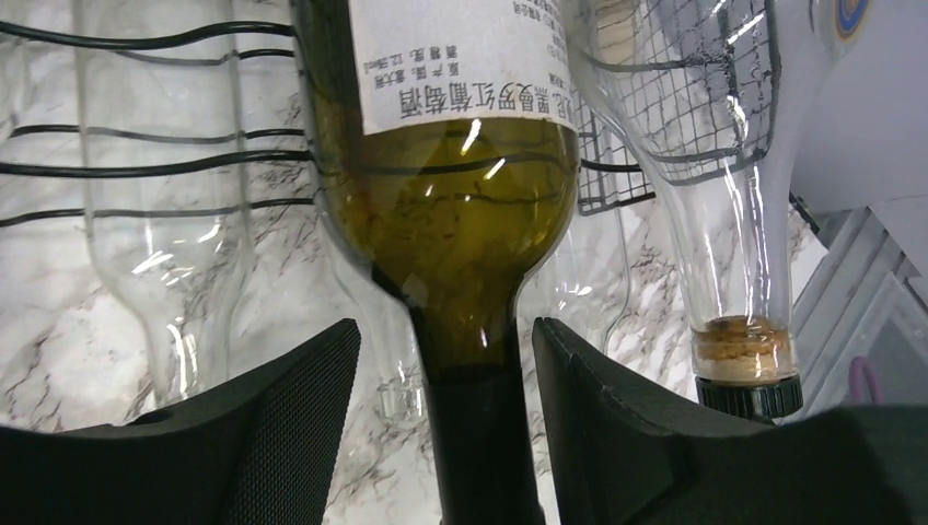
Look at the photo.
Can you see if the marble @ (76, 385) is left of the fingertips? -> yep
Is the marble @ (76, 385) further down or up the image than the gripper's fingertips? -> down
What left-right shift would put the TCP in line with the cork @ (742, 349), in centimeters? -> 8.8 centimeters right
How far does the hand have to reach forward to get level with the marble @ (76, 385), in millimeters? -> approx. 19 millimeters
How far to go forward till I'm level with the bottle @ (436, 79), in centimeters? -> approx. 1.1 centimeters
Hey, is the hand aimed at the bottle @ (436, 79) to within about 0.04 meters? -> nope
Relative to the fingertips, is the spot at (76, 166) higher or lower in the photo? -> higher
